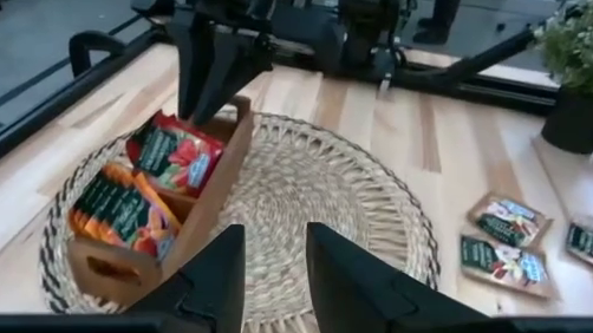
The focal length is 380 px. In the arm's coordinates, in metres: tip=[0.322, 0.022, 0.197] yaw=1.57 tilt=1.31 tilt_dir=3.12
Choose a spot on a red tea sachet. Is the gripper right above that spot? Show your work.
Red tea sachet: pixel (174, 152)
Where the gripper would land: below the image
Error right in the image ≈ -0.064 m
Error up in the image ≈ 0.217 m
Image right, in the arm's axes = (cos(yaw), sin(yaw)) = (cos(1.57), sin(1.57)) = (0.001, 1.000)
Image up, in the arm's axes = (-sin(yaw), cos(yaw)) = (-1.000, 0.001)
Move = error right × image right + error up × image up = -0.064 × (0.001, 1.000) + 0.217 × (-1.000, 0.001) = (-0.217, -0.064) m
Goal = tip + move = (0.322, 0.022) + (-0.217, -0.064) = (0.105, -0.042) m
Length of the move = √((-0.217)² + (-0.064)²) = 0.226 m
Lined up (within 0.02 m)? 0.226 ≥ 0.02, so no
